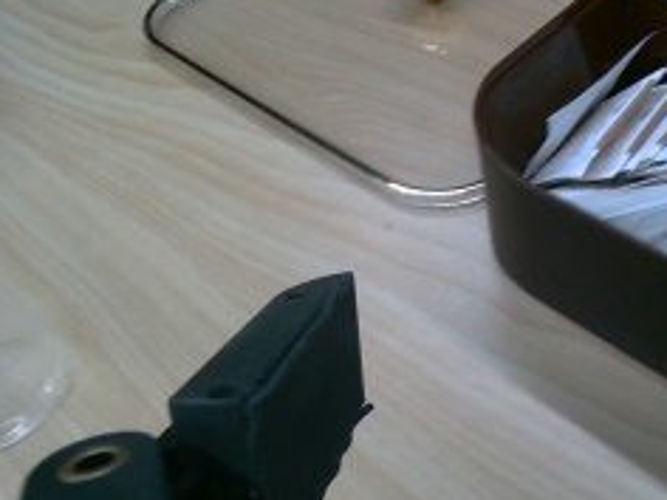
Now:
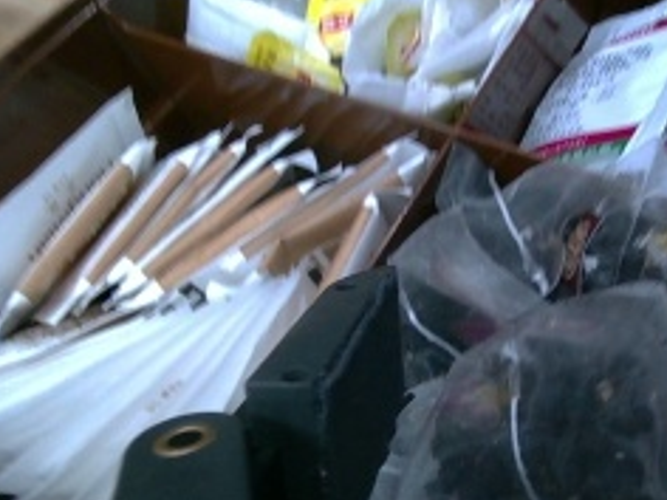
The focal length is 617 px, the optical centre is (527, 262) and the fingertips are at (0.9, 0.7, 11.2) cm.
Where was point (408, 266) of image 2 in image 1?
out of view
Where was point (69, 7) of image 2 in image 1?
out of view
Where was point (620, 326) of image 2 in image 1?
out of view
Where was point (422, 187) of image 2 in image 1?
out of view
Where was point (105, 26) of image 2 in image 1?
out of view
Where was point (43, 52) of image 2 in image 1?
[596, 2]
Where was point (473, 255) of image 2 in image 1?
out of view
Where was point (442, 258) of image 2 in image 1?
out of view
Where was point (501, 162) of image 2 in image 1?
out of view
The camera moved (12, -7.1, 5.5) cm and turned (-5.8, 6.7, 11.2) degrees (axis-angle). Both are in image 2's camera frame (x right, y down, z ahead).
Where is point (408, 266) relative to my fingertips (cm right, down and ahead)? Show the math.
In image 1: out of view, so can't triangulate
Estimated depth ≈ 13.8 cm
Right of the camera = (x - centre x) · depth / focal length = (408 - 527) · 13.8 / 617 = -2.7 cm
Down from the camera = (y - centre y) · depth / focal length = (266 - 262) · 13.8 / 617 = 0.1 cm
Offset = (right, down, depth) - fingertips = (-2.7, 0.1, 13.8) - (0.9, 0.7, 11.2) = (-3.6, -0.6, 2.6) cm
Between the fingers? no
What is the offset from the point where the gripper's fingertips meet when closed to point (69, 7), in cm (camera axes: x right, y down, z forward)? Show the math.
In image 1: out of view, so can't triangulate
Estimated depth ≈ 18.1 cm
Right of the camera ≈ -13.6 cm
Down from the camera ≈ -7.6 cm
Offset = (right, down, depth) - fingertips = (-13.6, -7.6, 18.1) - (0.9, 0.7, 11.2) = (-14.5, -8.3, 6.9) cm
Between the fingers? no
